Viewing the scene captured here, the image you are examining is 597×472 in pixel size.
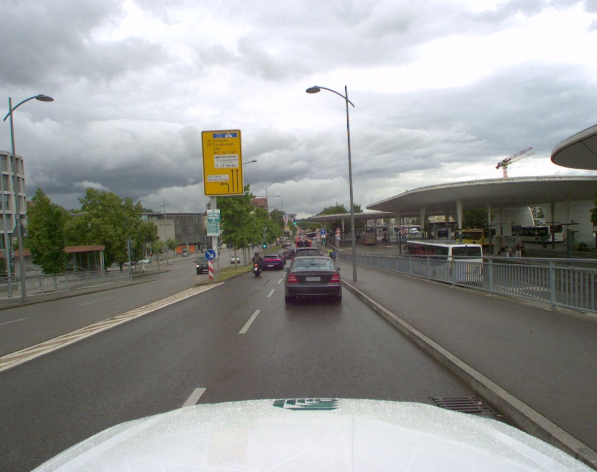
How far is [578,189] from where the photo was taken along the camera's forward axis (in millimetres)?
33102

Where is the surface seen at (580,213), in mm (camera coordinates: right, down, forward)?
(46440, -3533, 65099)

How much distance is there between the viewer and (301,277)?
35.8ft

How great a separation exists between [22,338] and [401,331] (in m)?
7.54

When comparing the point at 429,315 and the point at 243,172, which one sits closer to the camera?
the point at 429,315

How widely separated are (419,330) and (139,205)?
60153 mm

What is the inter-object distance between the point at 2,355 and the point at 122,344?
1846mm

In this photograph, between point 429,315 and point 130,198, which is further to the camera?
point 130,198

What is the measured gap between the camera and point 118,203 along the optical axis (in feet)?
173

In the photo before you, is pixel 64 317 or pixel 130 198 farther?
pixel 130 198

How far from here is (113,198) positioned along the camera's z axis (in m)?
52.4

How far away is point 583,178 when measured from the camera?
97.9 feet

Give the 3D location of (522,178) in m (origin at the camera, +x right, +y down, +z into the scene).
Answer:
(16.38, -4.08, 29.02)

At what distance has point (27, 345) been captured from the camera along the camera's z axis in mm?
7059

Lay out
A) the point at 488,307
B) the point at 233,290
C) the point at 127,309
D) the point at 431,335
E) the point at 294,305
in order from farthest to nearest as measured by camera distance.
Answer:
the point at 233,290 > the point at 127,309 > the point at 294,305 > the point at 488,307 > the point at 431,335

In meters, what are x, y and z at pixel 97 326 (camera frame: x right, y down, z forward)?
(-4.45, 1.98, 8.72)

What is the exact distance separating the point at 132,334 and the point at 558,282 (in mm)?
8118

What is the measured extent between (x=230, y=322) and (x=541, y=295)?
652cm

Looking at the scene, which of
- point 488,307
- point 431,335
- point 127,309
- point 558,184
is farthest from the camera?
point 558,184

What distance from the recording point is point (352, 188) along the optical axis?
1755 centimetres

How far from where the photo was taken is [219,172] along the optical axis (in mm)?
22912

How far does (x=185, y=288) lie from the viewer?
64.4 feet

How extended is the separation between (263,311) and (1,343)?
542 cm
